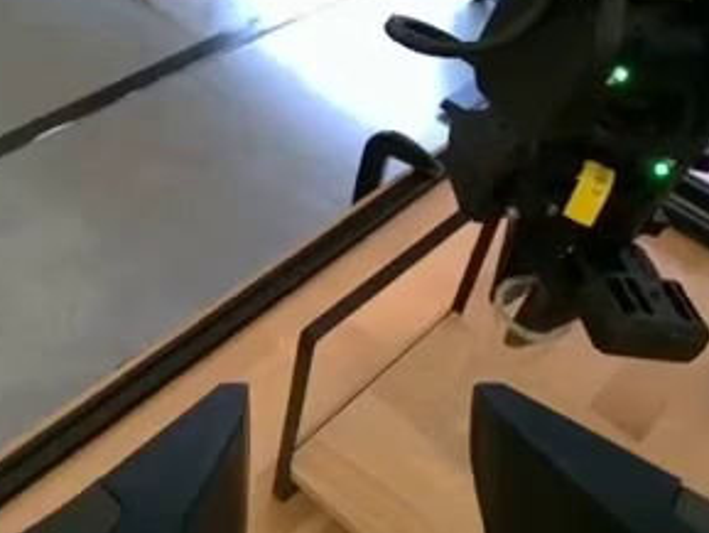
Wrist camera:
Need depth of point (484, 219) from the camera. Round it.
38 cm.
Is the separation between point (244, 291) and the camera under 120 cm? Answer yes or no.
Yes.
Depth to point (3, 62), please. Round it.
221 cm.
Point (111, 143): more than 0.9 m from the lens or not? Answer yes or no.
Yes.
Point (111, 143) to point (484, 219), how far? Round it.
183 cm.
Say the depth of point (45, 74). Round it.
220 cm.
